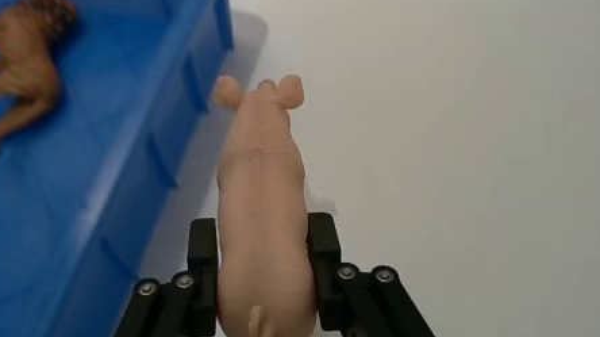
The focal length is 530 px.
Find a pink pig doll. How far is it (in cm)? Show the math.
Position in the image: (262, 203)
Endpoints: (218, 211), (307, 208)
Size in pixels = sqrt((307 - 218)^2 + (211 - 208)^2) = 89 px
Physical size ≈ 2.7 cm
Distance from the camera = focal length * physical size / size in pixels = 530 * 2.7 / 89 = 16.1 cm
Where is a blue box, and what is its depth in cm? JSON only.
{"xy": [160, 121], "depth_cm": 22.6}
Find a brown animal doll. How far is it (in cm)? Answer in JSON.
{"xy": [20, 60], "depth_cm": 28.3}
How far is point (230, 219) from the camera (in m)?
0.159
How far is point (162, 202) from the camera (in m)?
0.251
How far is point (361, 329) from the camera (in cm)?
13.0
